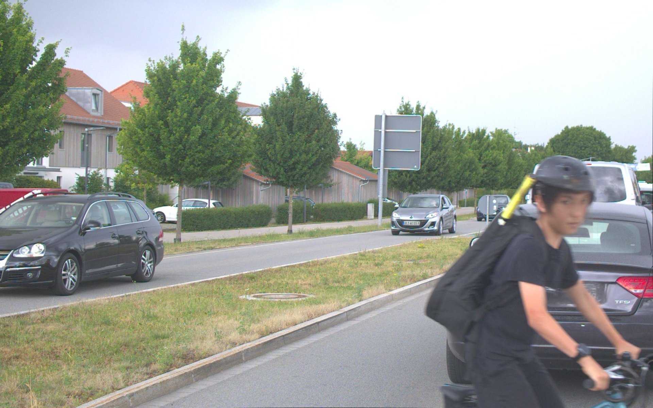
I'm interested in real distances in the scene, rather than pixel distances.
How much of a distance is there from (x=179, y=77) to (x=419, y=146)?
2397cm

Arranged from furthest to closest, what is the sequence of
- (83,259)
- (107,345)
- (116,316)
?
(83,259)
(116,316)
(107,345)

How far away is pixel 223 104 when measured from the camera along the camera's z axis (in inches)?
1496

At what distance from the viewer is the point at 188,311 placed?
538 inches

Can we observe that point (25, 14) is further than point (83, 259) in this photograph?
Yes

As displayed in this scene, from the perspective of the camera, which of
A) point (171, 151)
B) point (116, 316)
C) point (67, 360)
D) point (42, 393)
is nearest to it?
point (42, 393)

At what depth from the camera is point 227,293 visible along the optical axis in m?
16.2

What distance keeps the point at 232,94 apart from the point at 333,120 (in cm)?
1212

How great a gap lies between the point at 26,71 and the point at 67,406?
795 inches

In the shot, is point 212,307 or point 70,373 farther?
point 212,307

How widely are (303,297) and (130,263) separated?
3270 mm

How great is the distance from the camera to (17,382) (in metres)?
8.58

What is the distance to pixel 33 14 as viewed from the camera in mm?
28058

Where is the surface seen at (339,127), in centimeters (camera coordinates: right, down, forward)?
(68, -311, 5032)

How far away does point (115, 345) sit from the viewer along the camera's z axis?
10.5m

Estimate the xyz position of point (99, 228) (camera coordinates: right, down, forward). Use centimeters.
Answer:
(-330, 41, 1707)

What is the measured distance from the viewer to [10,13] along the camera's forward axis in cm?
2734

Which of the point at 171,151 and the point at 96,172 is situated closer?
the point at 171,151

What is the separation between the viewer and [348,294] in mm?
15910

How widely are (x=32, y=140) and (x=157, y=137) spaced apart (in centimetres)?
1135

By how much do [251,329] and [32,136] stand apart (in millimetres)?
16903

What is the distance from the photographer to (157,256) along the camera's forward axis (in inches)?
758

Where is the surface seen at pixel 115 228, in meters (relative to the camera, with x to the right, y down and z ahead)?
(-3.12, 0.42, 17.43)
